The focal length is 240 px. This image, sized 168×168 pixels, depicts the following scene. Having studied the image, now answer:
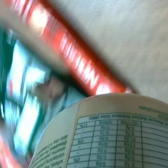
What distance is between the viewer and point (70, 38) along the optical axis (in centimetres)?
21.1

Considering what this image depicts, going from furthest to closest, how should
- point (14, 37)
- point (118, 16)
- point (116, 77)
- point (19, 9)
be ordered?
point (14, 37) > point (19, 9) > point (116, 77) > point (118, 16)

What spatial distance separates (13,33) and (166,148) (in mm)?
229

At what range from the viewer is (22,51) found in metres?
0.26

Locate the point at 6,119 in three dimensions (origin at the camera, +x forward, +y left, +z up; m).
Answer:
(0.337, 0.101, -0.047)

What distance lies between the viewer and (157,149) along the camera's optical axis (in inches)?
2.67

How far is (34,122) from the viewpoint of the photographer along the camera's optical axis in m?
0.23

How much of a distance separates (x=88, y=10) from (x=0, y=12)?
0.11 meters

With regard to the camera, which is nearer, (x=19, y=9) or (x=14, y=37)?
(x=19, y=9)

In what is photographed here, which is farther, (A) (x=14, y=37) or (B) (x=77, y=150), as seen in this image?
(A) (x=14, y=37)

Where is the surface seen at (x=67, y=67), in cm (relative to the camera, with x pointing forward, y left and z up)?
(23.5, 1.4, 1.5)

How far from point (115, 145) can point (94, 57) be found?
0.14 metres

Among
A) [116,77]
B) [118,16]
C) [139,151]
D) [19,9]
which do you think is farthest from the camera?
[19,9]

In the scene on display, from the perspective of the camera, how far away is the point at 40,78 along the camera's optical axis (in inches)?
9.91

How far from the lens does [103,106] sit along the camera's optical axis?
3.27 inches

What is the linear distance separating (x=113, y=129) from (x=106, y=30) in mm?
134

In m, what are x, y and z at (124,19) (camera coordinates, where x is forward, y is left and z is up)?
(0.182, -0.031, 0.048)

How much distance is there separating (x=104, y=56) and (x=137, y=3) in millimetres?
52

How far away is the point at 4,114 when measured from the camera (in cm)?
33.4

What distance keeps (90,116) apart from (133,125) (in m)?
0.01

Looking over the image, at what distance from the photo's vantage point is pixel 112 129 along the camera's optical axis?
0.07 meters

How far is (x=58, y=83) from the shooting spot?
0.23 metres

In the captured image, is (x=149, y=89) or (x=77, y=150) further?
(x=149, y=89)
